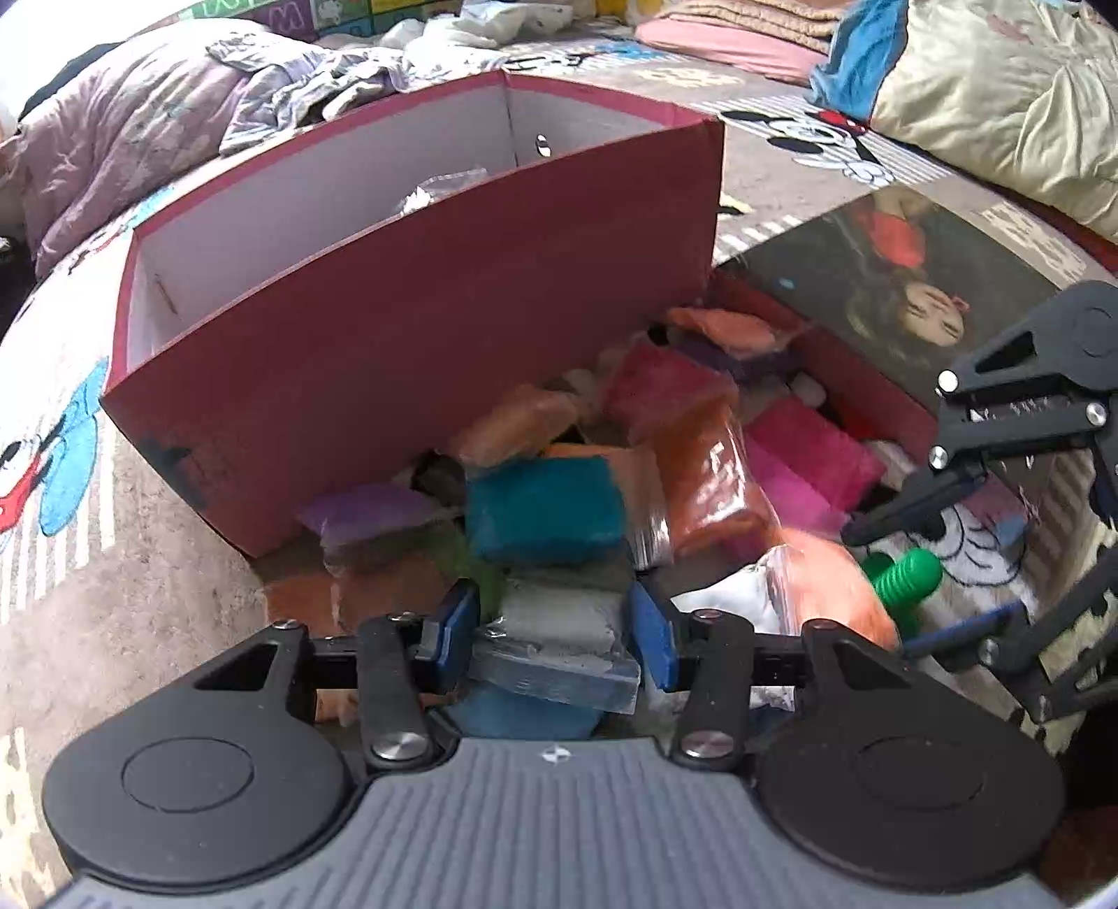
The real-world width of the small blue packet at (x=545, y=509) is close to 0.051 m.
The distance separating the small blue packet at (x=545, y=509) and the red cardboard box at (x=300, y=342) is roughly 0.096 m.
